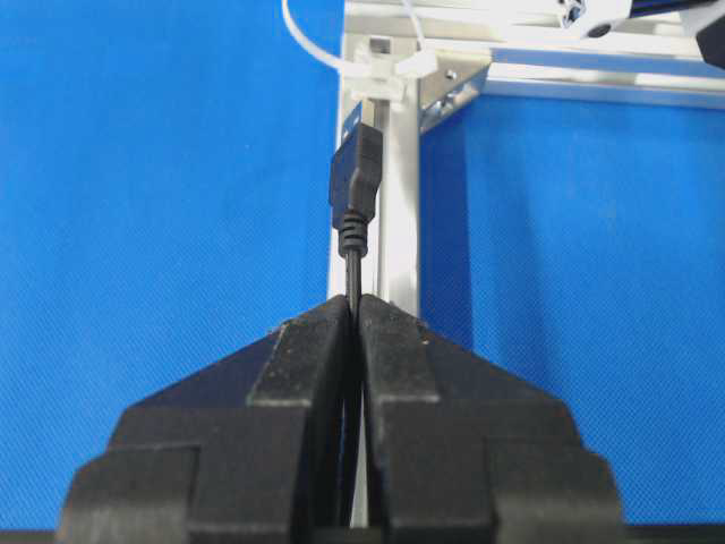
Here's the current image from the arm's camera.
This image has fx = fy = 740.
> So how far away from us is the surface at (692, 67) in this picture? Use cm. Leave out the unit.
28.9
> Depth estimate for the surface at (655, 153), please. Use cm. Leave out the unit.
29.9
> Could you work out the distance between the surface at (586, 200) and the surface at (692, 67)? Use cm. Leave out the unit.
6.7
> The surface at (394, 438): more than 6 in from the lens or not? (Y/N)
N
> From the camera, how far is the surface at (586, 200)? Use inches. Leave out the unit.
11.3
